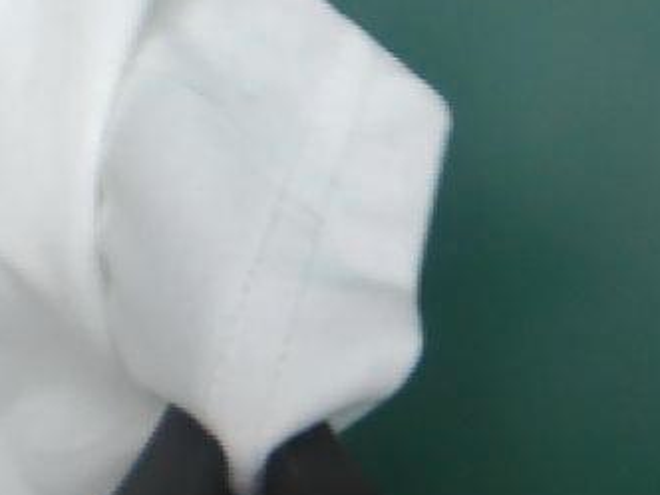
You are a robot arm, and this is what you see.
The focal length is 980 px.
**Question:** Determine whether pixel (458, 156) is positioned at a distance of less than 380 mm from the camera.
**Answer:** Yep.

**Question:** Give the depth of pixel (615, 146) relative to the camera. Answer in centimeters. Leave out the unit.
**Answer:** 18.4

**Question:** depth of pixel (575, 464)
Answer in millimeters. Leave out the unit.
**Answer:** 198

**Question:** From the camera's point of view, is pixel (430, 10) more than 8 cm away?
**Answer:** Yep.

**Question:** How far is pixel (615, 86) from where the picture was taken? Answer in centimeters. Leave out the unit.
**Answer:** 18.1

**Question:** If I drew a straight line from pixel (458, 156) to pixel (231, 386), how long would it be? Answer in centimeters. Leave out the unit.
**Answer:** 9.0

